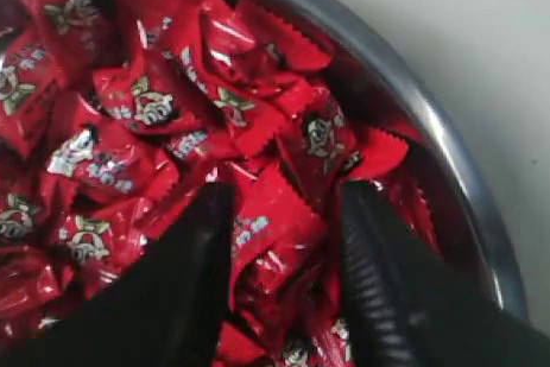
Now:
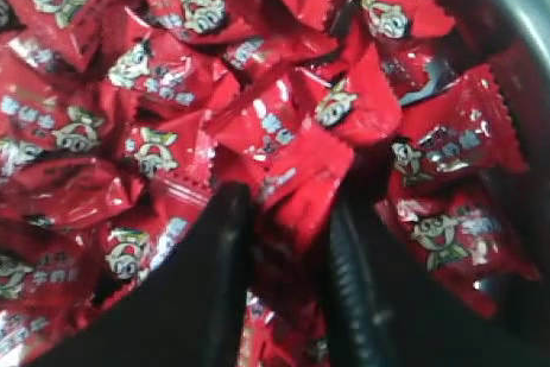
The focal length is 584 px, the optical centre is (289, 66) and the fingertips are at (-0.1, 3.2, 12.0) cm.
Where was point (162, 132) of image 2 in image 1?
[96, 220]
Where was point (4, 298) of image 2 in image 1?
out of view
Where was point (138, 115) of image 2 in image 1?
[74, 205]
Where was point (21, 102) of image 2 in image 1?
out of view
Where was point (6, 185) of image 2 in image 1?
out of view
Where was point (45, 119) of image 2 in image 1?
out of view
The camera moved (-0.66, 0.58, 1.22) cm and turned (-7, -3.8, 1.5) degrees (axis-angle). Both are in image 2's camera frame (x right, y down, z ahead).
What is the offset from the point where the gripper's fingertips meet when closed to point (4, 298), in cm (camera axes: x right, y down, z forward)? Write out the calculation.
Same point in image 1: out of view, so can't triangulate
Depth: about 14.8 cm
Right of the camera = (x - centre x) * depth / focal length = (4 - 289) * 14.8 / 584 = -7.2 cm
Down from the camera = (y - centre y) * depth / focal length = (298 - 66) * 14.8 / 584 = 5.9 cm
Offset = (right, down, depth) - fingertips = (-7.2, 5.9, 14.8) - (-0.1, 3.2, 12.0) = (-7.1, 2.7, 2.8) cm
Between the fingers? no
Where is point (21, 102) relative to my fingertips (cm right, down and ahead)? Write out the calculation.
Same point in image 1: out of view, so can't triangulate
Depth: about 15.2 cm
Right of the camera = (x - centre x) * depth / focal length = (21 - 289) * 15.2 / 584 = -7.0 cm
Down from the camera = (y - centre y) * depth / focal length = (102 - 66) * 15.2 / 584 = 0.9 cm
Offset = (right, down, depth) - fingertips = (-7.0, 0.9, 15.2) - (-0.1, 3.2, 12.0) = (-6.9, -2.3, 3.2) cm
Between the fingers? no
